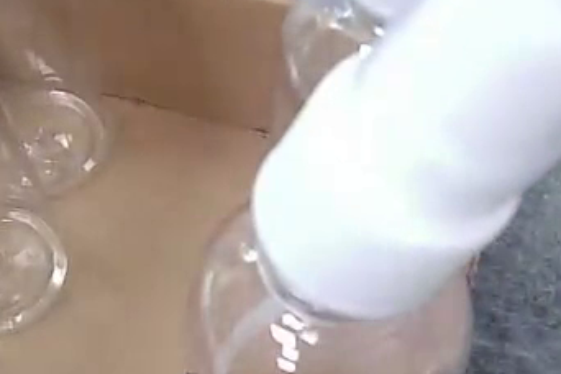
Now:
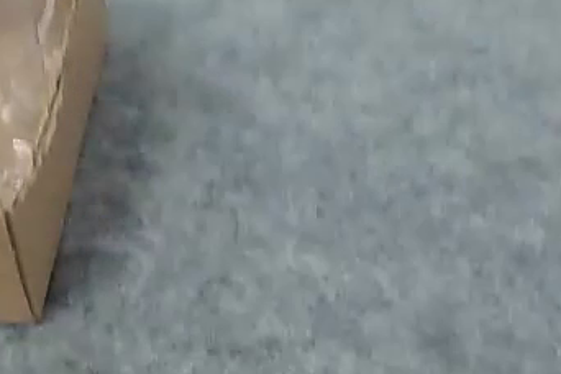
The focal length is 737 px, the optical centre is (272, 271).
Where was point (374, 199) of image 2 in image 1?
out of view
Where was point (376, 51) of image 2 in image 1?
out of view
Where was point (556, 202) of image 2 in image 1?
out of view
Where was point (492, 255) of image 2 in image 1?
out of view
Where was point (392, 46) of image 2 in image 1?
out of view
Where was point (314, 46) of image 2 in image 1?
out of view
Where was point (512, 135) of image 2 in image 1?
out of view
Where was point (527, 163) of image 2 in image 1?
out of view
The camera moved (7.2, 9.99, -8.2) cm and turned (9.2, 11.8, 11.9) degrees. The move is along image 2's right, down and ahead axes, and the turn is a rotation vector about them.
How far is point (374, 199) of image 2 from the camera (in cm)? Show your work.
In image 1: out of view, so can't triangulate
Depth by eye: about 27.0 cm
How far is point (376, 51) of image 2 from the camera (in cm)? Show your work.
In image 1: out of view, so can't triangulate
Depth by eye: about 32.5 cm
